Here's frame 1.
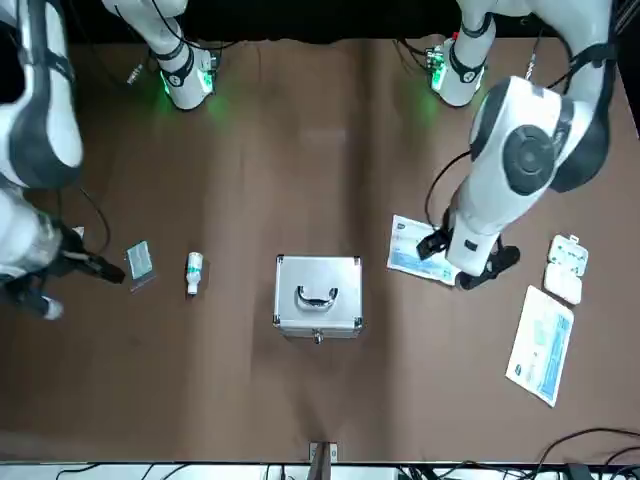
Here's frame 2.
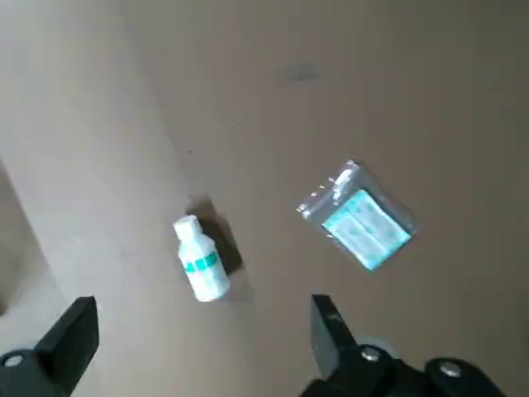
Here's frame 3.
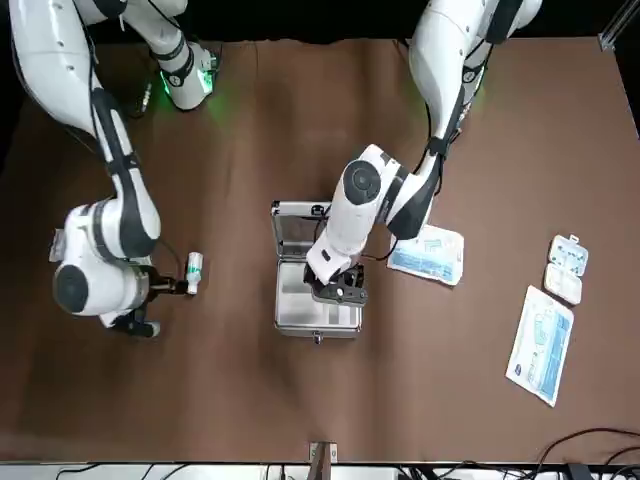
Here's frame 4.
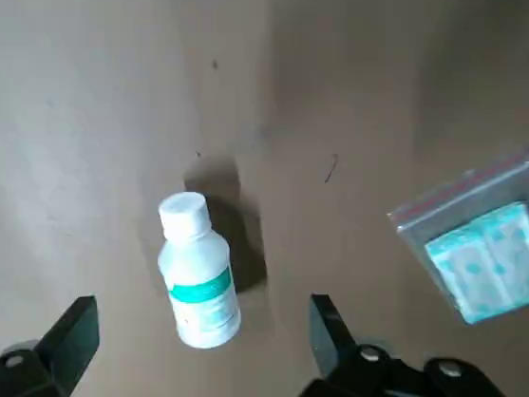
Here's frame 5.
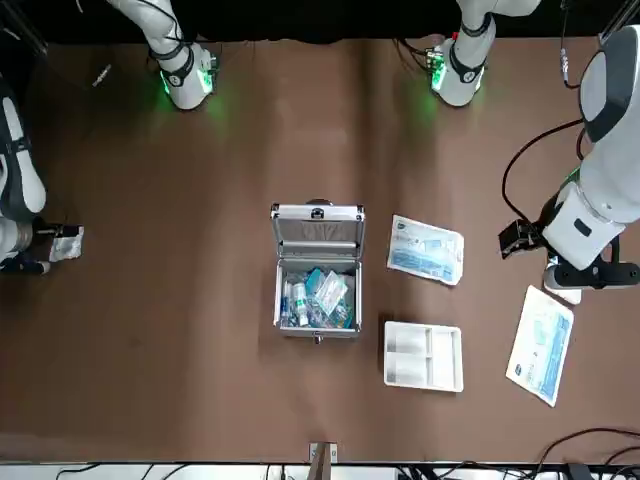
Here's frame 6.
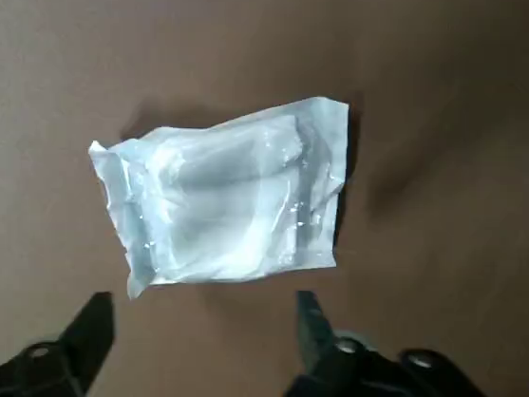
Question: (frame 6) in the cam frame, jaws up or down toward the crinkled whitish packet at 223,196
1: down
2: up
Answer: 2

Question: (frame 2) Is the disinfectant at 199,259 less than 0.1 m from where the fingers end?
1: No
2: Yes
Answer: 1

